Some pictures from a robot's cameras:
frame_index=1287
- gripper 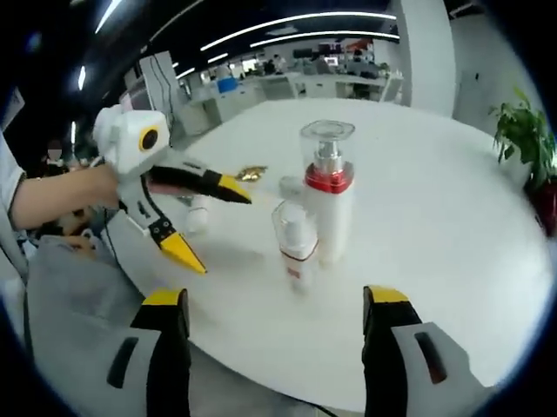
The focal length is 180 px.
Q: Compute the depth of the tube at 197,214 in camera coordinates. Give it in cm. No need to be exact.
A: Approximately 31 cm.
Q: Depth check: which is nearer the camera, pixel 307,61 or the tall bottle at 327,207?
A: Looks like the tall bottle at 327,207.
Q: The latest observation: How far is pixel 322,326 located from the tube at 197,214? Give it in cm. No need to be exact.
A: I get 27 cm.
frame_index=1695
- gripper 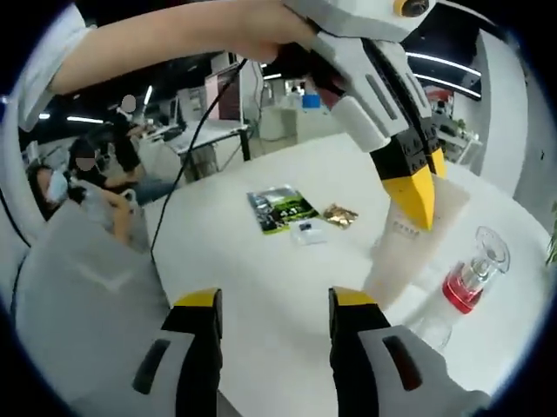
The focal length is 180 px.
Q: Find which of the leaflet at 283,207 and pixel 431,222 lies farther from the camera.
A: The leaflet at 283,207 is further away.
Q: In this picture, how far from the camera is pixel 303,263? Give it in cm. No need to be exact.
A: Approximately 27 cm.
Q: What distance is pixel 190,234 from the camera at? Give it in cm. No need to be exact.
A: The depth is 35 cm.
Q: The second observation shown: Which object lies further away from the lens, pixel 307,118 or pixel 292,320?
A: It's pixel 307,118.
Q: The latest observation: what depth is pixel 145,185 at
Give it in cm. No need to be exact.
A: I'd say 118 cm.
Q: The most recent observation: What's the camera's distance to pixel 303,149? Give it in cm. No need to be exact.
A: Roughly 75 cm.
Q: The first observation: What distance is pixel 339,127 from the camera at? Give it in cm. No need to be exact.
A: Looks like 13 cm.
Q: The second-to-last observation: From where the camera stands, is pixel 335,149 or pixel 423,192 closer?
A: Going with pixel 335,149.
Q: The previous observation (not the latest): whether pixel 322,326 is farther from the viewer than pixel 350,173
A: Yep.
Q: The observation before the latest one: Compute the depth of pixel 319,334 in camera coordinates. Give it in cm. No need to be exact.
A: Its depth is about 16 cm.
